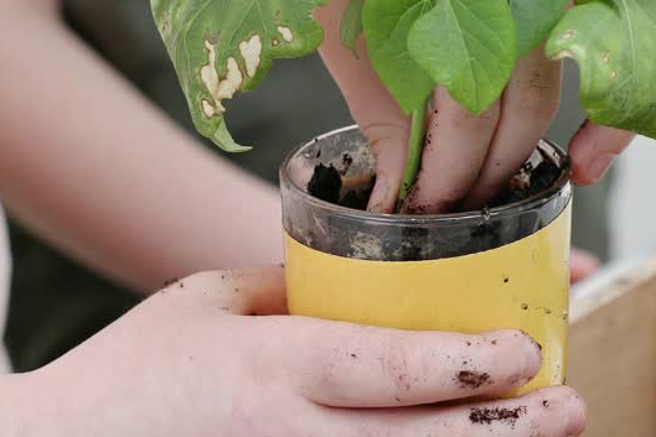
The camera is separated from the yellow label on cup by 52.7 cm.
From one end to the other, the yellow label on cup is roughly 6.3 cm.
